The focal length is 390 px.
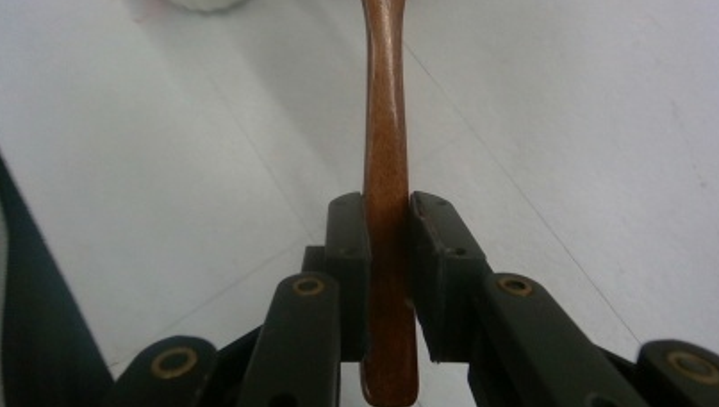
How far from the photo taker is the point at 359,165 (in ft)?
0.609

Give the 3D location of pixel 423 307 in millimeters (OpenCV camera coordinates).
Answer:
(14, 22, 83)

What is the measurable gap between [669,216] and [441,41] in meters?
0.134

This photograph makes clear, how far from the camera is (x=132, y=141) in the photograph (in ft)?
0.626

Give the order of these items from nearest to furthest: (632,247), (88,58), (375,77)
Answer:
(375,77) → (632,247) → (88,58)

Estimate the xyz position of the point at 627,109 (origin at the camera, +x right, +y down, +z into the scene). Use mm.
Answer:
(129, -45, 188)

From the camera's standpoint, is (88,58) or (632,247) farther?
(88,58)

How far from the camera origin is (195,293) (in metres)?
0.177

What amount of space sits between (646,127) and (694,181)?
3.2cm

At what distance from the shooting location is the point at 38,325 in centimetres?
17.6

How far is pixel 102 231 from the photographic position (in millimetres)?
183

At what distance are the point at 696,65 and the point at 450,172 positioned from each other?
0.133 meters

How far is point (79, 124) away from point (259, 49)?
99mm

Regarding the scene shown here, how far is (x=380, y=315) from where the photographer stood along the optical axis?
92 millimetres

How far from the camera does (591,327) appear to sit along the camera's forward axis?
0.559 feet

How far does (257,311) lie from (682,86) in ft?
0.750

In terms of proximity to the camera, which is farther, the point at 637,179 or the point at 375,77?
the point at 637,179

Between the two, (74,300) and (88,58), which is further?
(88,58)

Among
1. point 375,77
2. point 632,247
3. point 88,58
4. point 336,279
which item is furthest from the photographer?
point 88,58

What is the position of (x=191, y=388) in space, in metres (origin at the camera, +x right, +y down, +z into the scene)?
(-0.023, 0.025, 0.052)

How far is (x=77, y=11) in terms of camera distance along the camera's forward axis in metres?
0.206

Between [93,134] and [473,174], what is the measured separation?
0.189 meters

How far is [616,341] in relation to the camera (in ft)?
0.555
